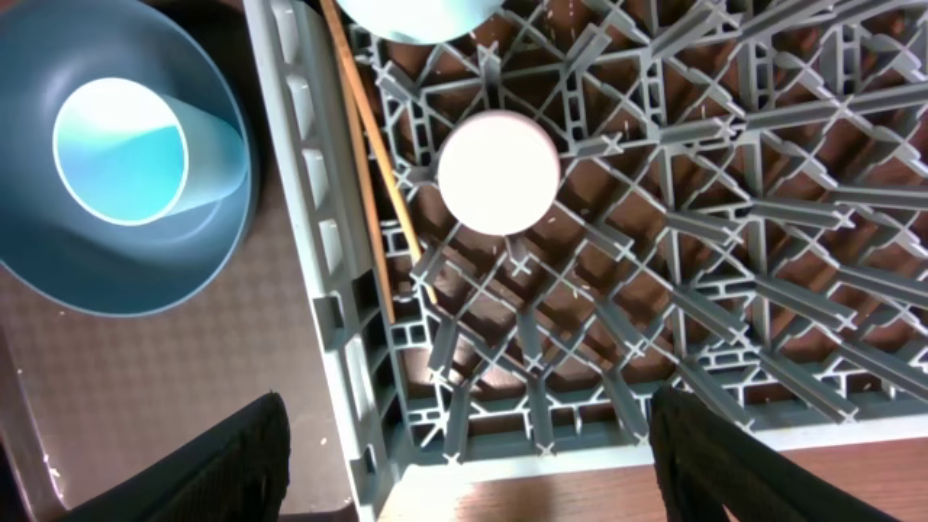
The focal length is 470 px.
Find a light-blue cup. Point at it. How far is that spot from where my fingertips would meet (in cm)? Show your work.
Where the fingertips would meet: pixel (458, 431), depth ≈ 9.5 cm
Light-blue cup: pixel (150, 154), depth ≈ 30.4 cm
Ahead = object depth - fingertip depth = 30.4 - 9.5 = 20.9 cm
Right of the fingertips ≈ -20.2 cm
Down from the fingertips ≈ -10.3 cm
Straight-line distance = √(ahead² + right² + down²) = √(20.9² + (-20.2)² + (-10.3)²) = 30.8 cm
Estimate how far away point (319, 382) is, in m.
0.362
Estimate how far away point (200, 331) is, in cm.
36.2
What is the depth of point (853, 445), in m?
0.342
